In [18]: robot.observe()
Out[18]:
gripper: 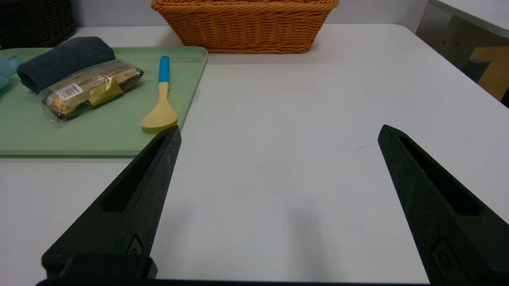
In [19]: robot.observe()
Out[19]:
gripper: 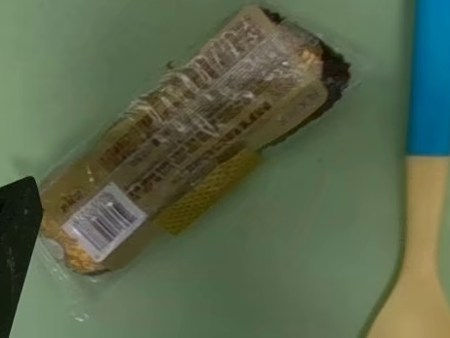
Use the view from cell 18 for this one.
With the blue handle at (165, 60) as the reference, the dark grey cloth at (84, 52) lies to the left in the picture.
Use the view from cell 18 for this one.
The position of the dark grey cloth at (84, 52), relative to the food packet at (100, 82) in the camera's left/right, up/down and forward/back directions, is 5.4 cm to the left, 5.7 cm up and 5.0 cm forward.
